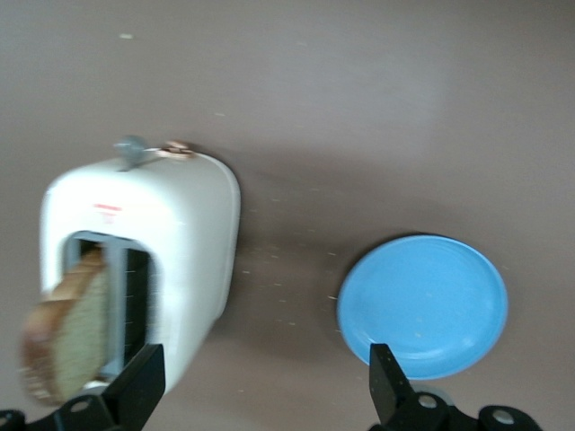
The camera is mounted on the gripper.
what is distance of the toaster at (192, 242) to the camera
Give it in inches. around 11.5 inches
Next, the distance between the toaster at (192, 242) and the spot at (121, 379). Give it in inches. around 7.0 inches
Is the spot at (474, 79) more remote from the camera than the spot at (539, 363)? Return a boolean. false
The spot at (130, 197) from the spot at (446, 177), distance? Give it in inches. around 13.1 inches
